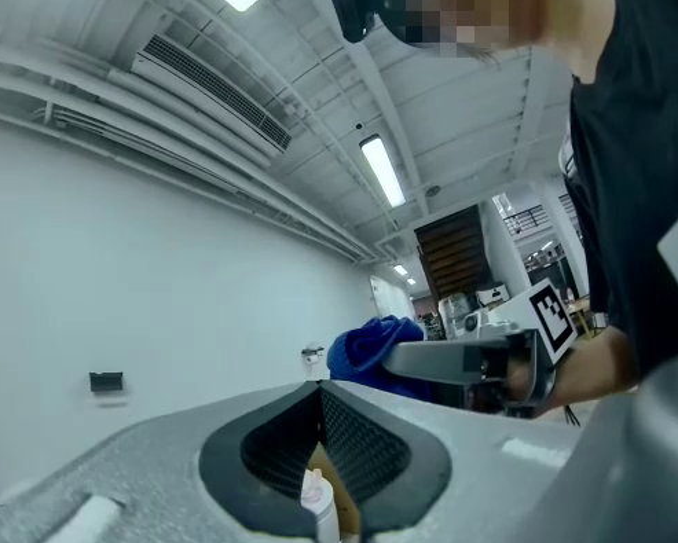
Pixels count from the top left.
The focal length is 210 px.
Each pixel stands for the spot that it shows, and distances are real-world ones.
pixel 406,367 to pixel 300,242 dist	276 centimetres
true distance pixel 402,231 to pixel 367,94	235 centimetres
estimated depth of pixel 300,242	280 centimetres
